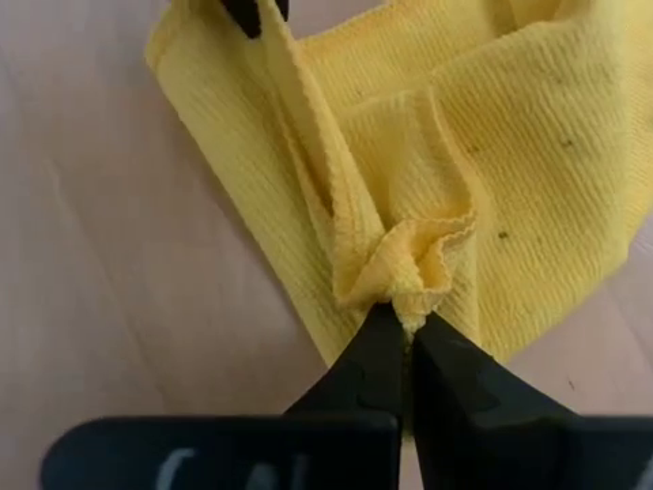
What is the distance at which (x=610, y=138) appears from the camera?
12.5 cm

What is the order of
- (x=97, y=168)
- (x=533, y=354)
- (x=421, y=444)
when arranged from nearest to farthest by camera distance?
(x=421, y=444) < (x=97, y=168) < (x=533, y=354)

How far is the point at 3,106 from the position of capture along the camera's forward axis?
111mm

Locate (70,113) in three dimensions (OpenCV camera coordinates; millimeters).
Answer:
(-62, -32, 114)

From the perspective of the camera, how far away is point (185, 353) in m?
0.110

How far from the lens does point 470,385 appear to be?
0.204 ft

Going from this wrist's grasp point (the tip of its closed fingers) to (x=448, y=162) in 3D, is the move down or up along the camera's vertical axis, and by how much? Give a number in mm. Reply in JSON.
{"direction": "up", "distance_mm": 42}

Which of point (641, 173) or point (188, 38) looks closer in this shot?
point (188, 38)

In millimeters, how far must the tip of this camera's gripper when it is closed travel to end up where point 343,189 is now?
37

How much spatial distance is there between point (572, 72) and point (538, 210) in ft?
0.136

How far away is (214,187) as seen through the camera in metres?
0.118

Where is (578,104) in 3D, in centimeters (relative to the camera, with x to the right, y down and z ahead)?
(7.5, -4.2, 12.4)

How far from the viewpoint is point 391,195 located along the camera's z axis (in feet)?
0.389

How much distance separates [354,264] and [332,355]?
2.5 centimetres

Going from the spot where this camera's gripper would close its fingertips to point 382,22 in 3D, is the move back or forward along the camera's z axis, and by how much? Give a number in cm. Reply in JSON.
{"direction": "forward", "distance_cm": 3.0}

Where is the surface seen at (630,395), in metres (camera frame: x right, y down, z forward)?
(0.105, 0.052, 0.142)

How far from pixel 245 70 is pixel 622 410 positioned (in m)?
0.162

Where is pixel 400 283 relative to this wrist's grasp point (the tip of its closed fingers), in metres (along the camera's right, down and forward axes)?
(-0.005, -0.010, -0.010)

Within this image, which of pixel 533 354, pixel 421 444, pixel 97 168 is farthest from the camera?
pixel 533 354

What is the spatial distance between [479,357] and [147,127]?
0.097 metres

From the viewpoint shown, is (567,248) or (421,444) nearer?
(421,444)

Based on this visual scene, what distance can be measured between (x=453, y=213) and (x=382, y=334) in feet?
0.162

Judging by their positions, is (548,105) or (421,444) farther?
(548,105)

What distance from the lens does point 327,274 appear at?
0.382 ft

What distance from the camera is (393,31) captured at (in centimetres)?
13.8

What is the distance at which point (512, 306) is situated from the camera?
0.125 m
